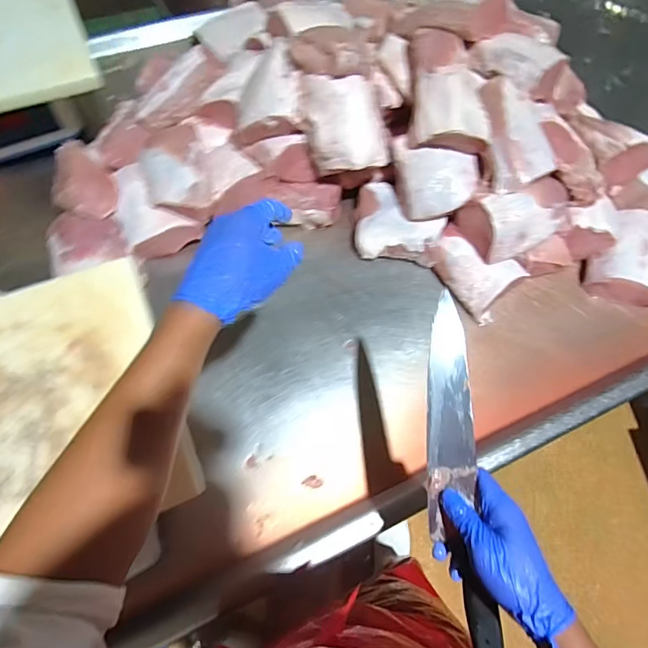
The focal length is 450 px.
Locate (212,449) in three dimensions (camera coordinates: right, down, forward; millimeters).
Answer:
(-157, 176, 631)

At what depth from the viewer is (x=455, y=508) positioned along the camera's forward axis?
16.85 inches

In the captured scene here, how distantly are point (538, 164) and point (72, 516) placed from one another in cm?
75.1

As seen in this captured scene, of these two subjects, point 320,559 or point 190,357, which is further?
point 320,559

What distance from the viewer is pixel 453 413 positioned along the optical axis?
17.66 inches

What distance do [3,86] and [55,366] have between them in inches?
21.24

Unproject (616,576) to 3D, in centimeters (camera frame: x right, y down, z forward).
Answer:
(86.5, 74.9, 133.4)

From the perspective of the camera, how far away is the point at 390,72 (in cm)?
77.3

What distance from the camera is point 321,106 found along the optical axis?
0.695 m

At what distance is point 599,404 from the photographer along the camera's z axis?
26.36 inches

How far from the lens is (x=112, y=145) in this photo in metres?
0.844

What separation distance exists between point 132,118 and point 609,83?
1.086 m

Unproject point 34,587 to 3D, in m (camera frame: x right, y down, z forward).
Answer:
(-0.166, 0.151, 0.258)

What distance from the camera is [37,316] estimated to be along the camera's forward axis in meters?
0.525

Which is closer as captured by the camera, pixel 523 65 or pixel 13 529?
pixel 13 529

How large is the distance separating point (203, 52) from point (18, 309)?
60.3cm

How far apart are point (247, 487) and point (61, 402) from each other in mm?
260

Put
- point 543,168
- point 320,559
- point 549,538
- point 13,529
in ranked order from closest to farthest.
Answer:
point 13,529 < point 320,559 < point 543,168 < point 549,538

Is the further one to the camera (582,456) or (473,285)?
(582,456)

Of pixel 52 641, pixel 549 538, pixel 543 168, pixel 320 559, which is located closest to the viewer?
pixel 52 641

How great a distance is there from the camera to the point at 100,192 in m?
0.731

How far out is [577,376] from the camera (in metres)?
0.680

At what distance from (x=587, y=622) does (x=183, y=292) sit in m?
1.530
